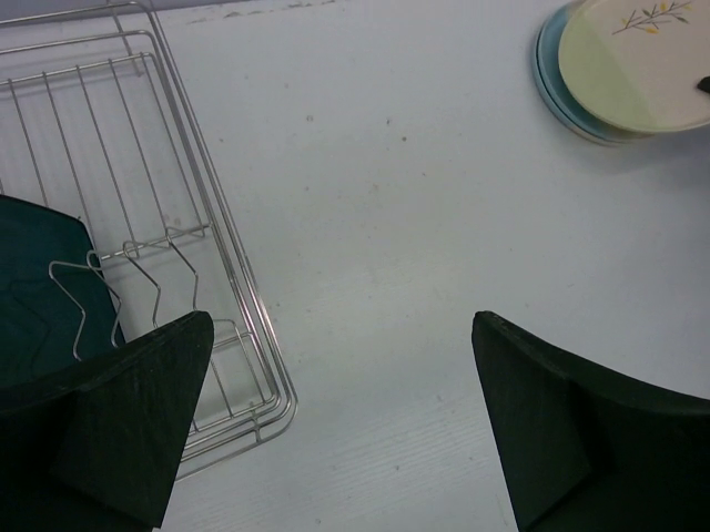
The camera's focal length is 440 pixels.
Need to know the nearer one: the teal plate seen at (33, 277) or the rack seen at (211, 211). The teal plate, I think.
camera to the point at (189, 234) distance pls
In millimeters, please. Around 418 mm.
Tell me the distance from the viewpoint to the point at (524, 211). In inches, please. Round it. Around 20 in.
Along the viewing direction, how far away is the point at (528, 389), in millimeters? 102 mm or so.
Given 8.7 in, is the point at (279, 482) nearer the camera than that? no
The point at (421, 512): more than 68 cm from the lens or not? no
